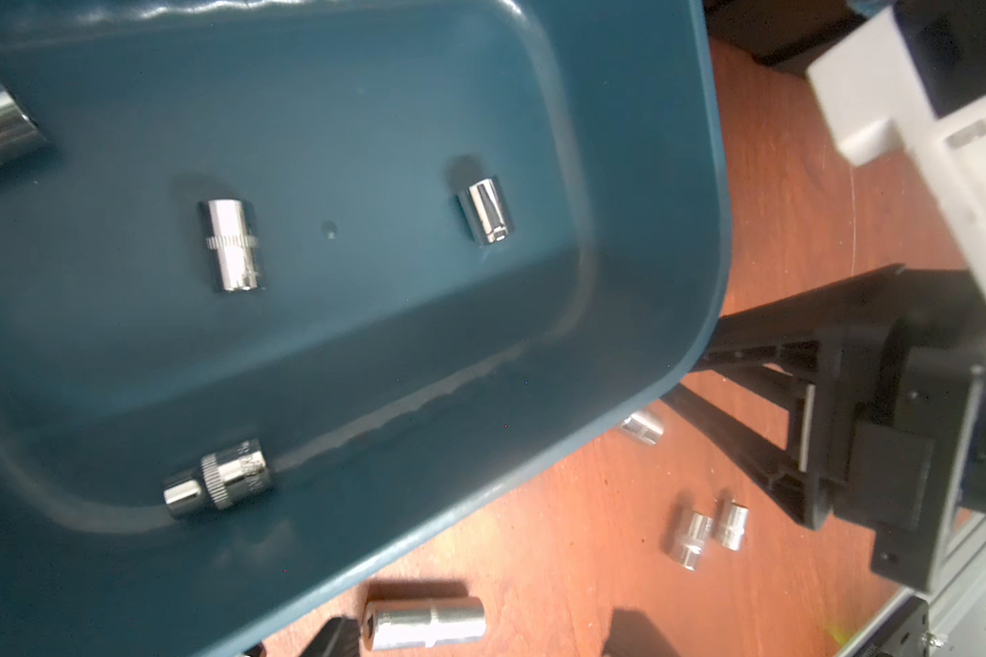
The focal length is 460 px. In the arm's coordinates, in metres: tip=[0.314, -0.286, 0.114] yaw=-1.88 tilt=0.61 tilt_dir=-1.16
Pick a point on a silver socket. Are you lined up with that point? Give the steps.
Silver socket: at (433, 622)
Going straight down, the gripper lands at: (377, 481)
Error right in the image ~ 0.018 m
Error up in the image ~ -0.053 m
Image right, in the arm's axes = (cos(yaw), sin(yaw)) = (cos(-1.88), sin(-1.88)) = (-0.304, -0.953)
Image up, in the arm's axes = (-sin(yaw), cos(yaw)) = (0.953, -0.304)
Move = error right * image right + error up * image up = 0.018 * (-0.304, -0.953) + (-0.053) * (0.953, -0.304) = (-0.056, -0.001) m
Target = tip + move = (0.314, -0.286) + (-0.056, -0.001) = (0.258, -0.287) m
Length of the move = sqrt((-0.056)**2 + (-0.001)**2) = 0.056 m
Lined up (within 0.02 m)? 0.056 >= 0.02, so no
